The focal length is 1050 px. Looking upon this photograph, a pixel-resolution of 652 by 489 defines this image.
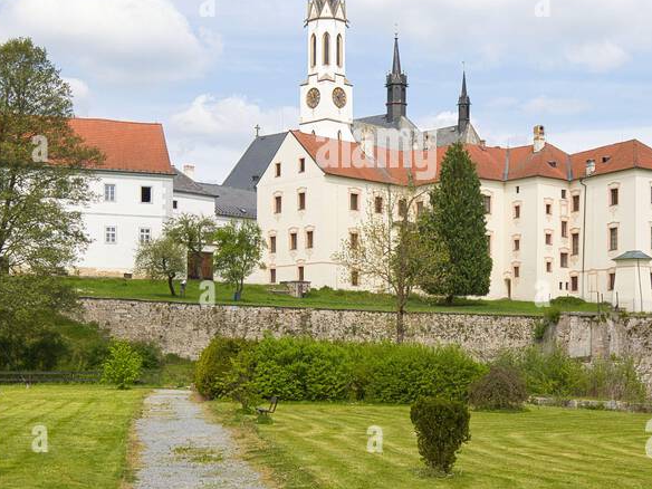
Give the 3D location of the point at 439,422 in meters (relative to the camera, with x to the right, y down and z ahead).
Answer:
(1.72, 2.68, 15.90)

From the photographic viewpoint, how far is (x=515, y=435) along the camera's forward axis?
23.3 m

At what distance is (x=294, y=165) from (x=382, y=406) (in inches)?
1531

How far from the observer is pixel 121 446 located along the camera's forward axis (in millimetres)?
19666

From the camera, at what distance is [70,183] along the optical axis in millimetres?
43581

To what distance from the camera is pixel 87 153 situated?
44.6 metres

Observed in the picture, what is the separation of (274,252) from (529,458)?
2043 inches

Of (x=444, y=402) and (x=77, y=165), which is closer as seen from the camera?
(x=444, y=402)

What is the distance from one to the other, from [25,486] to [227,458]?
470 centimetres

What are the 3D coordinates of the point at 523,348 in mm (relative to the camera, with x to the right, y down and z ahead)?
(9942, 5251, 52745)

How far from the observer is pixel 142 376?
138 feet

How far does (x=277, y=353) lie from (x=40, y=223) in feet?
46.8

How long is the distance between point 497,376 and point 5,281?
18612mm

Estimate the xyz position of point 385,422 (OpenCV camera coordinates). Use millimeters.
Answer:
(1495, 4405, 26190)

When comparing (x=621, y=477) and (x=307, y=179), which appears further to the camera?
(x=307, y=179)

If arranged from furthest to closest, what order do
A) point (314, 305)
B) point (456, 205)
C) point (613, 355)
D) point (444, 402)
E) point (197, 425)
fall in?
point (456, 205) → point (314, 305) → point (613, 355) → point (197, 425) → point (444, 402)

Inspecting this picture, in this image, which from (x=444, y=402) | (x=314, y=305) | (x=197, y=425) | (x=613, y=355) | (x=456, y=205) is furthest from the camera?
(x=456, y=205)

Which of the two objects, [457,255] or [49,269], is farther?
[457,255]

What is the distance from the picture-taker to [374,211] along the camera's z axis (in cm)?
6502

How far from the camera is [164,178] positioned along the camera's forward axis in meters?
68.6

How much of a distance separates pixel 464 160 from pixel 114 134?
76.0 ft

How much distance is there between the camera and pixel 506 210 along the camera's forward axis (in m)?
70.7

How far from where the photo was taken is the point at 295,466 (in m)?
17.3
